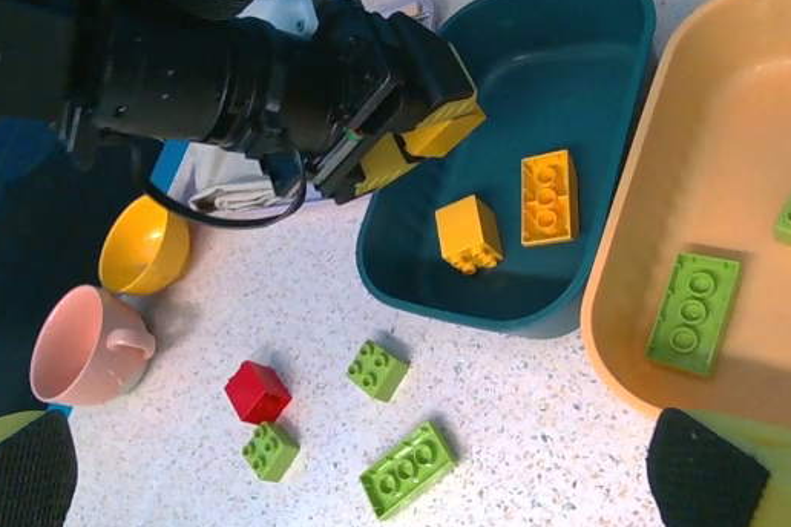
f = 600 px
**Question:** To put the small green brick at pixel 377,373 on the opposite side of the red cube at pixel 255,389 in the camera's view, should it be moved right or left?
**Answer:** left

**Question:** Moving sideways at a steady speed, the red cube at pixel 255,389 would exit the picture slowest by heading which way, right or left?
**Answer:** right

